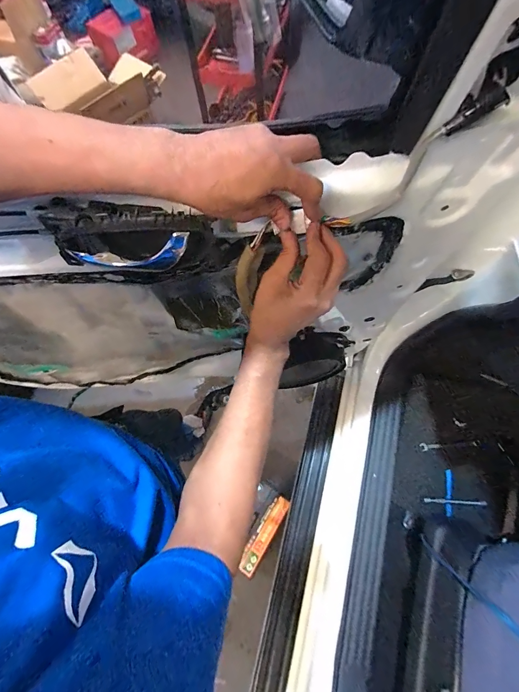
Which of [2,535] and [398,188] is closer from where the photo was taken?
[2,535]

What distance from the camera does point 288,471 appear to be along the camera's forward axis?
1.274 meters

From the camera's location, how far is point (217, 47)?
1447 millimetres

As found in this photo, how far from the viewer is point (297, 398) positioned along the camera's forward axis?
139.3 cm

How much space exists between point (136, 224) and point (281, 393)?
1188 millimetres

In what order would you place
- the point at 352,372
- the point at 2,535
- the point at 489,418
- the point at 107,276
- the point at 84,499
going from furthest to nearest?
the point at 352,372, the point at 489,418, the point at 107,276, the point at 84,499, the point at 2,535

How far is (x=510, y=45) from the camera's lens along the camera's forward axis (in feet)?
0.710

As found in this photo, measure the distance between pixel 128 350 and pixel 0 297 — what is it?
0.240m

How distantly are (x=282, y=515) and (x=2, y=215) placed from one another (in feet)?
3.512

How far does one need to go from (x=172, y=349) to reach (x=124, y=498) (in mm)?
354

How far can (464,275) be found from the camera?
0.557 m

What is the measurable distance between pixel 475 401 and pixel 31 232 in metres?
0.967

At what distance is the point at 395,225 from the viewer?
14.48 inches

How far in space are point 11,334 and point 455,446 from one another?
3.256 feet

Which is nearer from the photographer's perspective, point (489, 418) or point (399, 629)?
point (399, 629)

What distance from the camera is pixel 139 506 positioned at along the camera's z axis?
35.2cm

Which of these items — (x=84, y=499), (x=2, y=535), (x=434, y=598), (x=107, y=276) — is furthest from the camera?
(x=434, y=598)

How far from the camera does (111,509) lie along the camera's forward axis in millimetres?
321

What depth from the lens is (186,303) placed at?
47.4 centimetres

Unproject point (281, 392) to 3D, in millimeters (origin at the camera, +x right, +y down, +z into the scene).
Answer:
(97, 211, 1422)

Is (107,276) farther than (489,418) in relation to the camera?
No

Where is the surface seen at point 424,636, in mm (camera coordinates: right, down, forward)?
(305, 537, 580)

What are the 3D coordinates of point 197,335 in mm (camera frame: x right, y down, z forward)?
(-113, -19, 570)
